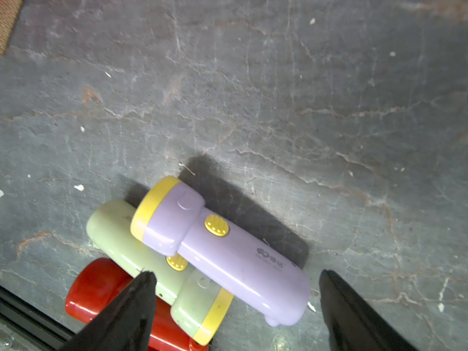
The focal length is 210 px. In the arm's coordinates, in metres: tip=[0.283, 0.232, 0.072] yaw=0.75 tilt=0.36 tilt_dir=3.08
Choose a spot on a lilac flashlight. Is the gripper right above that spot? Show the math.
Lilac flashlight: at (223, 245)
Spot straight below the gripper: (261, 216)
Offset right in the picture ≈ -0.019 m
Offset up in the picture ≈ -0.007 m
Picture right, in the arm's axes = (cos(yaw), sin(yaw)) = (cos(0.75), sin(0.75)) = (0.732, 0.682)
Picture up, in the arm's axes = (-sin(yaw), cos(yaw)) = (-0.682, 0.732)
Move = offset right * picture right + offset up * picture up = -0.019 * (0.732, 0.682) + (-0.007) * (-0.682, 0.732) = (-0.009, -0.018) m
Goal = tip + move = (0.283, 0.232) + (-0.009, -0.018) = (0.274, 0.214) m
Length of the move = sqrt((-0.009)^2 + (-0.018)^2) = 0.02012 m
Lined up (within 0.02 m)? 0.02012 >= 0.02, so no
